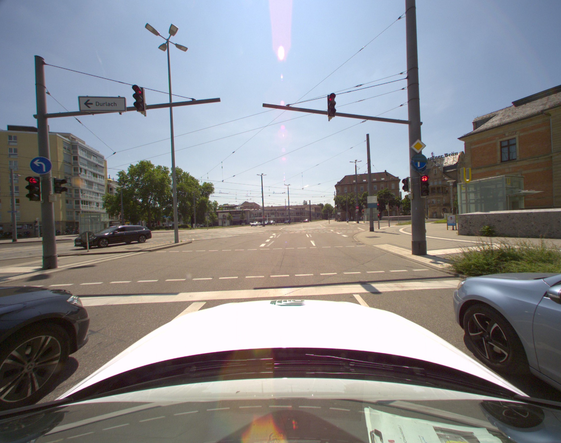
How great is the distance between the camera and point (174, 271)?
21.5ft

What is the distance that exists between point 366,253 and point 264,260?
460 cm

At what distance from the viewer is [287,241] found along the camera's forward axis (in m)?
15.2

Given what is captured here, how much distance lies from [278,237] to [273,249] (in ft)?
25.0

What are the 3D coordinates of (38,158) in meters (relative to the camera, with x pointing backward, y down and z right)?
(-7.22, -2.10, -8.46)

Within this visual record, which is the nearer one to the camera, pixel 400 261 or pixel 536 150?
pixel 400 261

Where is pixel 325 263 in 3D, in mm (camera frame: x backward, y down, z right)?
(-7384, 1497, 1436)

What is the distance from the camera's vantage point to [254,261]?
794 cm

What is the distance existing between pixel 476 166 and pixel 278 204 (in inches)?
1560

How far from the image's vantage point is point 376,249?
34.9 ft

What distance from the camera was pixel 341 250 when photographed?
10.6 meters

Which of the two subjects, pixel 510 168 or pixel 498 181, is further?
pixel 510 168

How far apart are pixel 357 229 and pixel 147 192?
5769 cm

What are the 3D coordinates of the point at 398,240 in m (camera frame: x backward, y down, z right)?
(-13.21, 1.27, 7.22)

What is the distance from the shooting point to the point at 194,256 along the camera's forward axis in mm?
9519

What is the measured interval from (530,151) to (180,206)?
7289 centimetres

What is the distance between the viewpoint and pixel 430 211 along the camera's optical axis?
261ft

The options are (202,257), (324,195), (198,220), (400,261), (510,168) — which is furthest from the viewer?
(198,220)

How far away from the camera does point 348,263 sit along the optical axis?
7300 millimetres

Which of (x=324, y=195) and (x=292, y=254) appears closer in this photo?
(x=292, y=254)

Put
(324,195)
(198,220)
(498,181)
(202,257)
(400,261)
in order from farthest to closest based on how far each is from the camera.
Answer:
(198,220) → (324,195) → (498,181) → (202,257) → (400,261)

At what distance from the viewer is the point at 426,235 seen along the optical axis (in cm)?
1443

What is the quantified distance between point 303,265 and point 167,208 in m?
67.4
